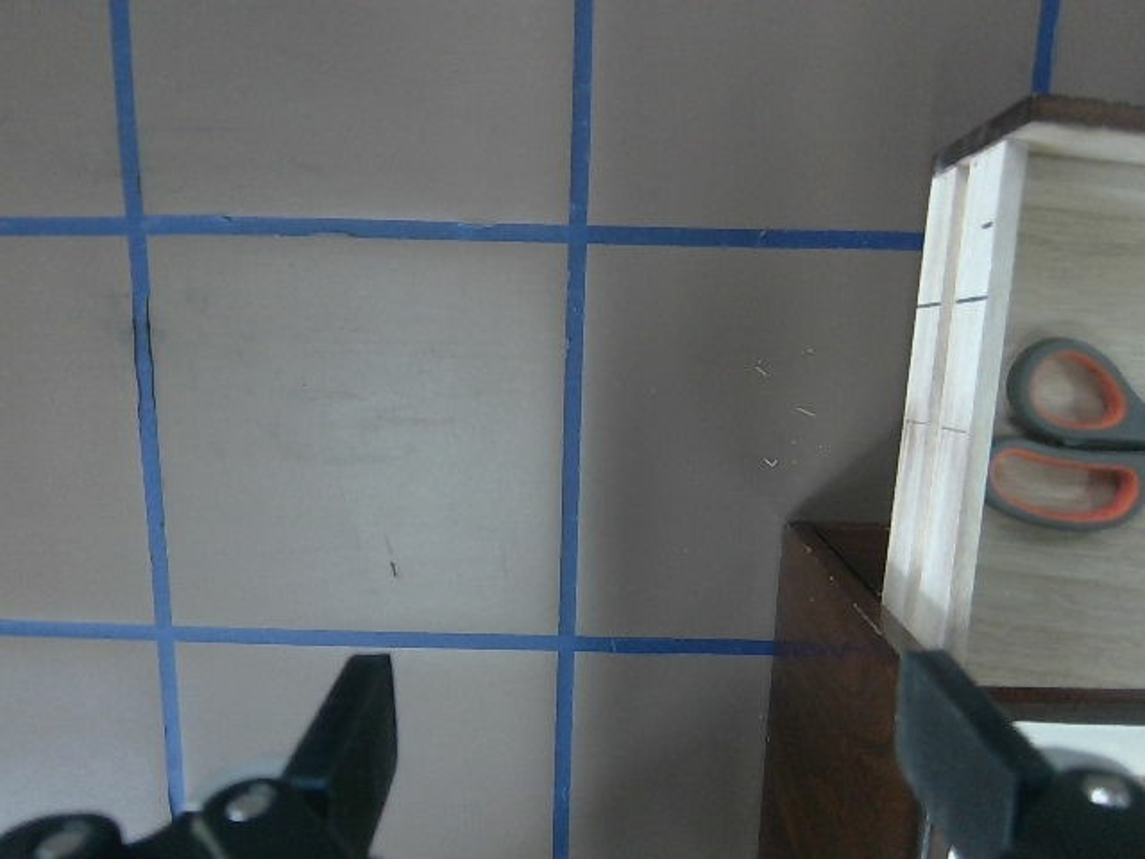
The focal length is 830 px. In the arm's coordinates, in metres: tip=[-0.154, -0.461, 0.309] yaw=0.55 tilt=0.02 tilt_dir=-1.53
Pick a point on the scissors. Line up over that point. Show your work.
Scissors: pixel (1076, 475)
Where the gripper would land: (605, 462)
Error right in the image ≈ 0.209 m
Error up in the image ≈ 0.009 m
Image right, in the arm's axes = (cos(yaw), sin(yaw)) = (cos(0.55), sin(0.55)) = (0.853, 0.523)
Image up, in the arm's axes = (-sin(yaw), cos(yaw)) = (-0.523, 0.853)
Move = error right * image right + error up * image up = 0.209 * (0.853, 0.523) + 0.009 * (-0.523, 0.853) = (0.174, 0.117) m
Target = tip + move = (-0.154, -0.461) + (0.174, 0.117) = (0.020, -0.344) m
Length of the move = sqrt(0.174^2 + 0.117^2) = 0.210 m
Lined up to begin with (within 0.02 m)? 0.210 >= 0.02, so no
